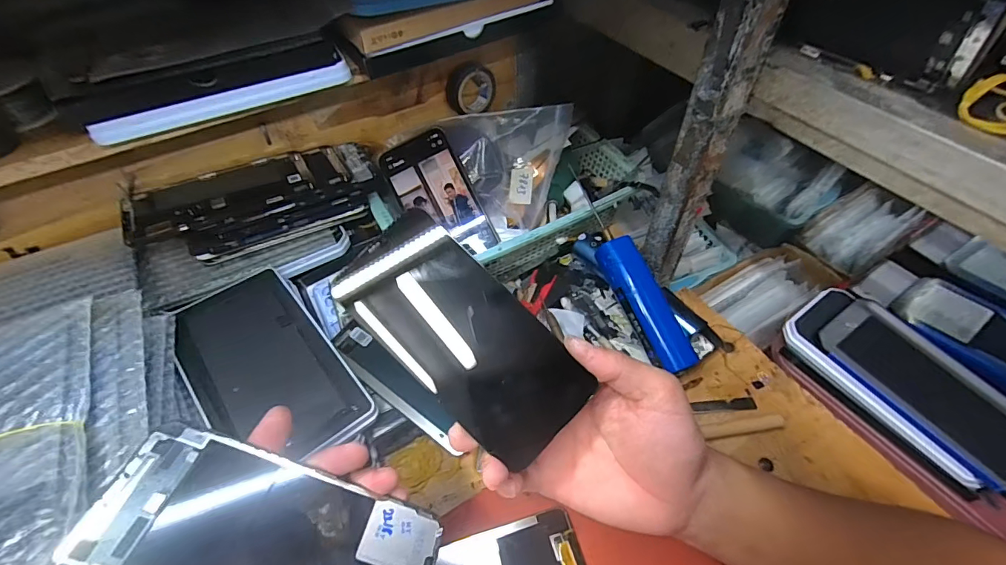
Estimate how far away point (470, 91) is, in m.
0.48
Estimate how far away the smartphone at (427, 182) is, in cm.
44.8
